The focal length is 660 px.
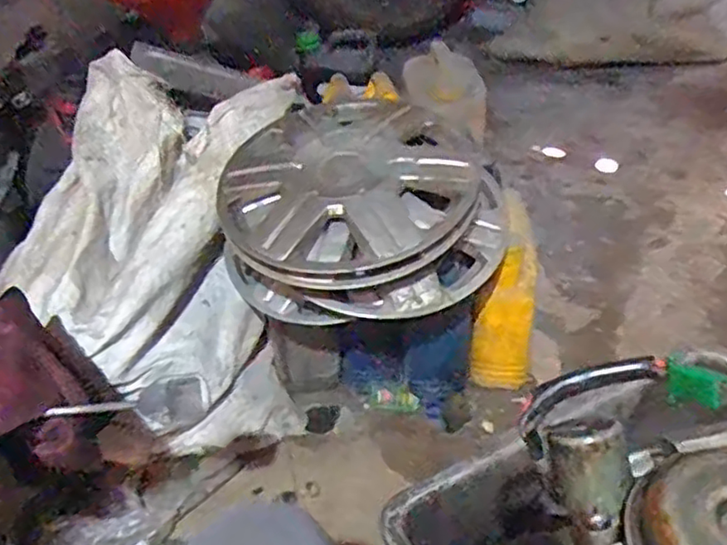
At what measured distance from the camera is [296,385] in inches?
41.14

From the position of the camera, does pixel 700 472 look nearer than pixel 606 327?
Yes

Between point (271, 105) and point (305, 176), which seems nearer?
point (305, 176)

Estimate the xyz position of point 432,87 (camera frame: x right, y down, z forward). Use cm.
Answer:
(13.5, -36.8, 131.2)

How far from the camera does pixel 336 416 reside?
104.7cm

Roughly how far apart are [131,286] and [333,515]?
0.44 m

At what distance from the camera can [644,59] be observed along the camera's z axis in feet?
6.35

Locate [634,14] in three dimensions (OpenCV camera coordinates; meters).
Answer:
(0.744, -0.712, 1.861)

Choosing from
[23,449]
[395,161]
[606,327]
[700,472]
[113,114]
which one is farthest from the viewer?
[606,327]

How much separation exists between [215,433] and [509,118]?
115.6 cm

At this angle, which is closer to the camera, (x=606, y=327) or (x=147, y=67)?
(x=147, y=67)

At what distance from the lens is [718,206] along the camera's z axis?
1441 millimetres

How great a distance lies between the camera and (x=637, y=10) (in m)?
1.86

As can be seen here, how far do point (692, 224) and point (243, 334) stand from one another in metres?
0.95

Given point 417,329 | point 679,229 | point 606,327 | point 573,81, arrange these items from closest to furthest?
point 417,329
point 606,327
point 679,229
point 573,81

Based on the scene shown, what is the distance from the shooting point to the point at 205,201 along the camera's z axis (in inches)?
35.16

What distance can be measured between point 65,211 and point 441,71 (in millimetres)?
784

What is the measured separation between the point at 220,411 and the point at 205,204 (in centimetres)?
32.2

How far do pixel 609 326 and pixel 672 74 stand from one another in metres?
1.06

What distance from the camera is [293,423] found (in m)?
1.03

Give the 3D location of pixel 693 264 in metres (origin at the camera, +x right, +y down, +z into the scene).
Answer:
(0.618, -0.015, 1.277)

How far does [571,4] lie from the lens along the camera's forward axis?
6.208 ft

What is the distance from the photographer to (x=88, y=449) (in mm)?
704
